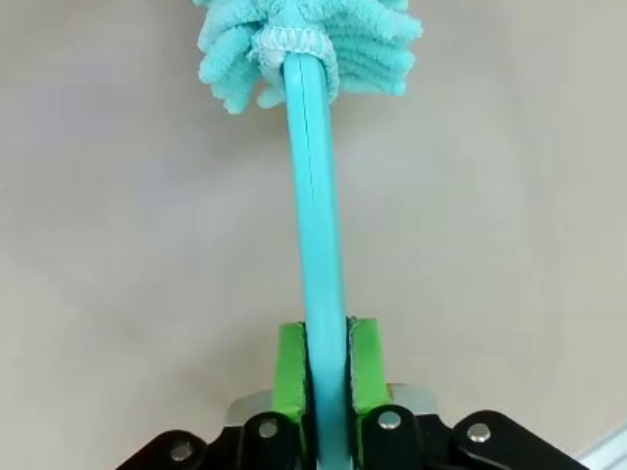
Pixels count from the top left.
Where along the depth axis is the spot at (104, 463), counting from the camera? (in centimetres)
Approximately 26.7 centimetres
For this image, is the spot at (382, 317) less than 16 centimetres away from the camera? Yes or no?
No
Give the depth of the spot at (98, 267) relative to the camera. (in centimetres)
Approximately 26.6 centimetres
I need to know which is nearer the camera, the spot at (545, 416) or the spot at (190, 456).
The spot at (190, 456)
